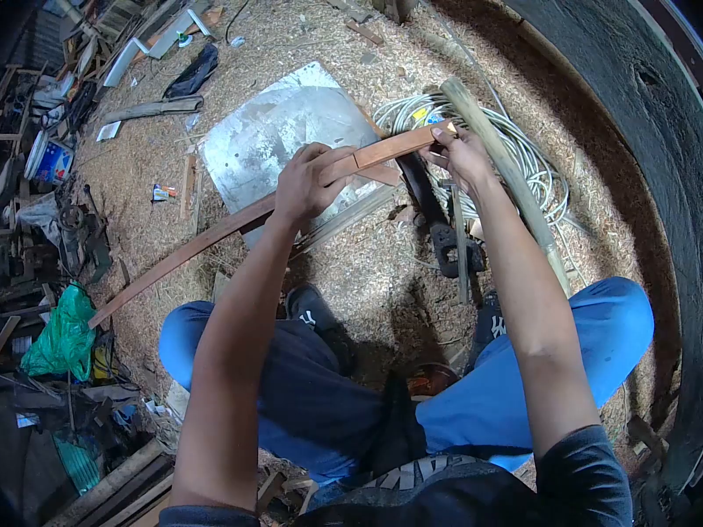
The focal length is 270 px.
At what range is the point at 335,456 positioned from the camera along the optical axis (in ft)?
1.164

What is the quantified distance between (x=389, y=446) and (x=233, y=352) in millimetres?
280

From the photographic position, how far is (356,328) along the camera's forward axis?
70.5 centimetres

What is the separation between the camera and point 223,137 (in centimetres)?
46.6

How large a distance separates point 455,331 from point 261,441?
514 mm

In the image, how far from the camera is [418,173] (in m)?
0.569

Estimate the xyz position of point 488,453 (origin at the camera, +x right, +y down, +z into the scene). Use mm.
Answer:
(209, 288, 297)

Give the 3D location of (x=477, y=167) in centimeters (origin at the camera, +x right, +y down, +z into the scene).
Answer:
(18.0, -14.0, 34.4)

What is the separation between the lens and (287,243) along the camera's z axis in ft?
1.237

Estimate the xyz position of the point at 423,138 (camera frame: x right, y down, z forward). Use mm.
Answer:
(119, -208, 405)

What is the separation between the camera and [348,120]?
0.448 meters

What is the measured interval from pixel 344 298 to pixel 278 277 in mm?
365

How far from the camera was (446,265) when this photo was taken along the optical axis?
600mm

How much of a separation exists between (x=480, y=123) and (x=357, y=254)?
425mm

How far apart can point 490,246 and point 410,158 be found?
0.315 meters

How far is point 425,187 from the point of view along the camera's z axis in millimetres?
576

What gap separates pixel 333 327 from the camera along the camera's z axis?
0.687 m
